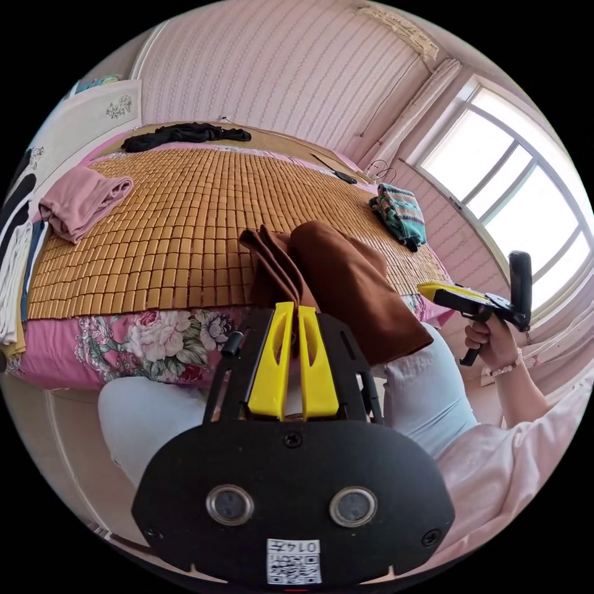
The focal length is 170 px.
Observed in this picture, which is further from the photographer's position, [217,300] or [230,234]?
[230,234]

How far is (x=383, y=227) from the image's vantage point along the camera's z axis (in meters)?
0.75

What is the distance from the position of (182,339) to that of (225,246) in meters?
0.20

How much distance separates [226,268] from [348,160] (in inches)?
77.79

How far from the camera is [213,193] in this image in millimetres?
408

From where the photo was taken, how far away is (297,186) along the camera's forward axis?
0.61 m

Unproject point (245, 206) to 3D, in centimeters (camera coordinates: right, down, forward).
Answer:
(-14.8, -26.6, 42.6)

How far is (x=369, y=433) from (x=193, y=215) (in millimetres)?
471

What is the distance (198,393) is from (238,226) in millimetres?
357

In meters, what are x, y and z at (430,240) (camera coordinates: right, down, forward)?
(1.331, -0.631, 1.396)

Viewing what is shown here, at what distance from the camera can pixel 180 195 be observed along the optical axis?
35.4 centimetres

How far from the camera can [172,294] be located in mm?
241

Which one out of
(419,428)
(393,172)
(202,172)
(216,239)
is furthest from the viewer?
(393,172)

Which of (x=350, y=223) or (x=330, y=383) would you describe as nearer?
(x=330, y=383)

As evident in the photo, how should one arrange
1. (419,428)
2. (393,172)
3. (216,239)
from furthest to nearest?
1. (393,172)
2. (216,239)
3. (419,428)

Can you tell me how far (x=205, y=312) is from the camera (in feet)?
0.85

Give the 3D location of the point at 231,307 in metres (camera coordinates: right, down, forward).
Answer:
(-0.114, 0.007, 0.280)

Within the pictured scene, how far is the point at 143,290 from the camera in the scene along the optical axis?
221 mm

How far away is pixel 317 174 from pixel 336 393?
104.6 cm

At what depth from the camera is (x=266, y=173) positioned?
588 millimetres

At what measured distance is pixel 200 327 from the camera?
0.25 metres

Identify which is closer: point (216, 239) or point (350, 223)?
point (216, 239)

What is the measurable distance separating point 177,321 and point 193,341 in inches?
1.66
